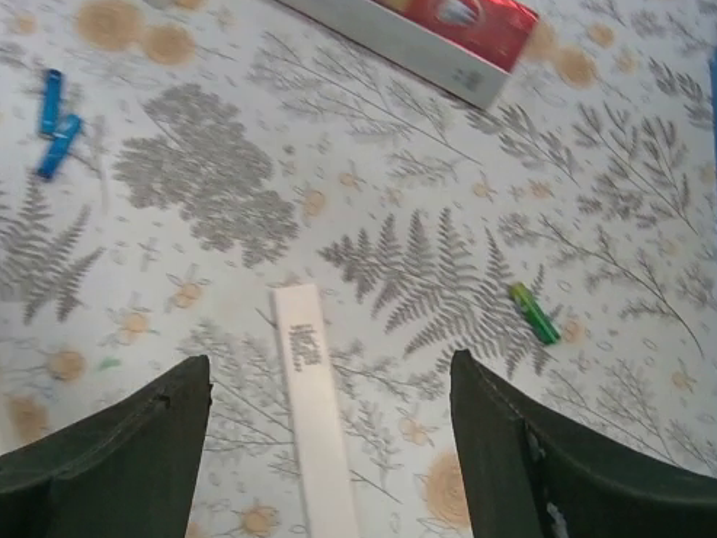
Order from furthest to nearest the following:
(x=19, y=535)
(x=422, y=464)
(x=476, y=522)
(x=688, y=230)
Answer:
1. (x=688, y=230)
2. (x=422, y=464)
3. (x=476, y=522)
4. (x=19, y=535)

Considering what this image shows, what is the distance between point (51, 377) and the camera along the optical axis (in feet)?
1.013

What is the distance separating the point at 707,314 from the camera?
0.386 meters

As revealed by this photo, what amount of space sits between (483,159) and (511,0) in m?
0.099

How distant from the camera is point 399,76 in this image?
1.292 ft

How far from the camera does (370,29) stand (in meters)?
0.377

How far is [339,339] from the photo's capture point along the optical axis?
0.341m

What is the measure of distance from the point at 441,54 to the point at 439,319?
0.166m

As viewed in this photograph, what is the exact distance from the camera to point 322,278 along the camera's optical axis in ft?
1.145

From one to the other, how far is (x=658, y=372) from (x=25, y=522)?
38.7 cm

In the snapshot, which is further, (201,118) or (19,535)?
(201,118)

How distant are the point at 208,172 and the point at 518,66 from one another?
0.229 meters

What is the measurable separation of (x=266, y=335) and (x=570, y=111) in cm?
26.2

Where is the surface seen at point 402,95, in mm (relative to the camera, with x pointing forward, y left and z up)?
(390, -29, 116)

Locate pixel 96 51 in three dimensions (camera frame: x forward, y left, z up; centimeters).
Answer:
(36.3, 16.8, 13.9)

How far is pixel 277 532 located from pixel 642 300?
0.273 meters

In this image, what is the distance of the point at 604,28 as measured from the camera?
17.04 inches

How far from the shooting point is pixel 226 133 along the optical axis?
14.29 inches

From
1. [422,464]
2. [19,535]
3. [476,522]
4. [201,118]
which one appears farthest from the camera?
[201,118]

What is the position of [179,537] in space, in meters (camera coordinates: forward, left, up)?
(0.117, 0.038, -0.057)

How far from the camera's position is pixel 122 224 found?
0.337 m

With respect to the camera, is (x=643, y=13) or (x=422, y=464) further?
(x=643, y=13)
